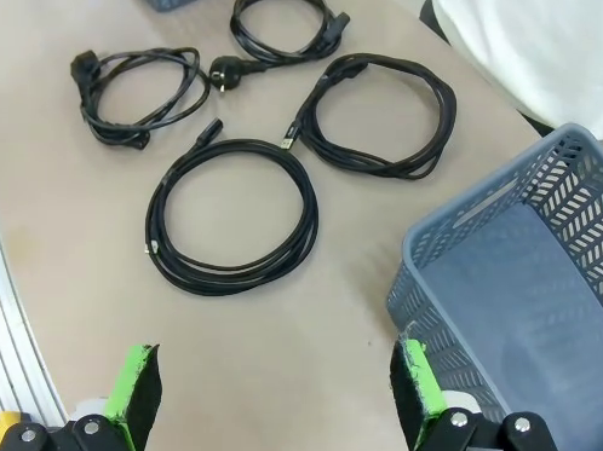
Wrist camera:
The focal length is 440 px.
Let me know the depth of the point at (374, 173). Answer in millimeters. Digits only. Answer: 436
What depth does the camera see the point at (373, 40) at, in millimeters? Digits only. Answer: 529
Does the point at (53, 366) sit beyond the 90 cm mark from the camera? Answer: no
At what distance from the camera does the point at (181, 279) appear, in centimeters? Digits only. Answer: 39.2
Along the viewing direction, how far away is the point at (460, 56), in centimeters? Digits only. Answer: 51.8
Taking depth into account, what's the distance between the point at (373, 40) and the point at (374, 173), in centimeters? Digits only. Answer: 21.0
